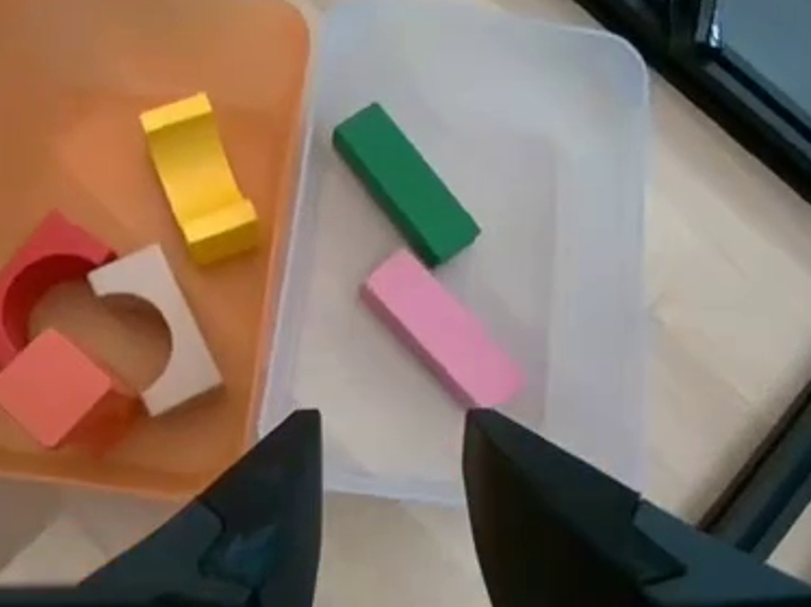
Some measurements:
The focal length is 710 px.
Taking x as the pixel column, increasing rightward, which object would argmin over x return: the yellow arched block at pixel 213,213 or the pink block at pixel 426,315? the yellow arched block
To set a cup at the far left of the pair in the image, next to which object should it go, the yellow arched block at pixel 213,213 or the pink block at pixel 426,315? the yellow arched block
